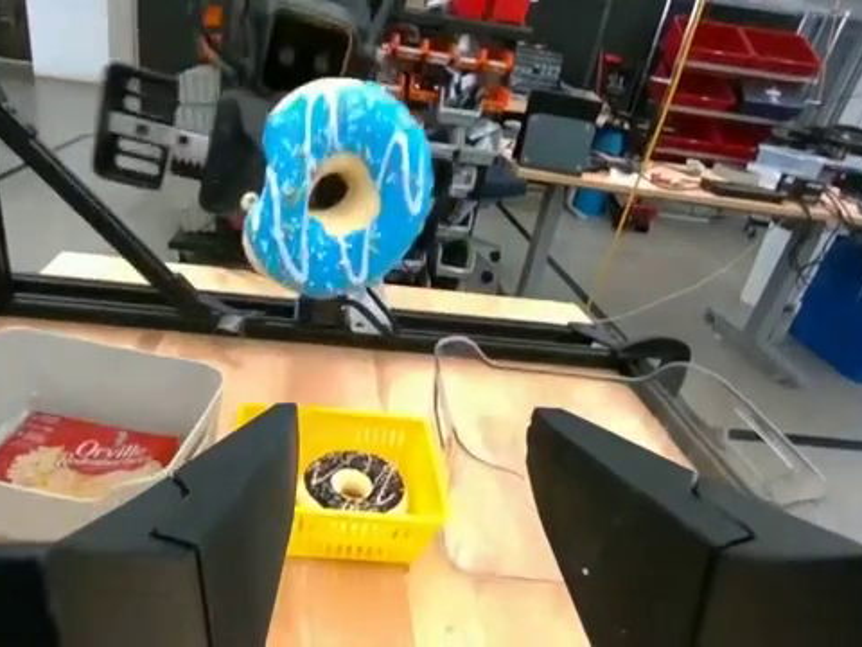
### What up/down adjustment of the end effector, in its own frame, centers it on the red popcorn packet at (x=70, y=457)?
down by 0.191 m

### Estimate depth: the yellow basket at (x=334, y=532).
roughly 0.382 m

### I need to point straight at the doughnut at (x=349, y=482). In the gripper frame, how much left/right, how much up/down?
left by 0.015 m, then down by 0.184 m

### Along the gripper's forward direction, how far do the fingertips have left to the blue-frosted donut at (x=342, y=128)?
roughly 0.091 m

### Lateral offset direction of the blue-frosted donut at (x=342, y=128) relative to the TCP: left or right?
left

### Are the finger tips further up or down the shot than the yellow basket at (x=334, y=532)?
up

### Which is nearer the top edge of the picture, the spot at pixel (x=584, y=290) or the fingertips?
the spot at pixel (x=584, y=290)

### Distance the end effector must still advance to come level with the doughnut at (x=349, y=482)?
roughly 0.239 m

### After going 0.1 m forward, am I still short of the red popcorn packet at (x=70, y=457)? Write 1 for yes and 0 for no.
1

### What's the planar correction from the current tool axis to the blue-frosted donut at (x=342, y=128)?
left by 0.015 m, then up by 0.050 m

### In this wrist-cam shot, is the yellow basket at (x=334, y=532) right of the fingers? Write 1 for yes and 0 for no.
0

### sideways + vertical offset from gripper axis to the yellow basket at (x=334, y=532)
left by 0.024 m, then down by 0.207 m

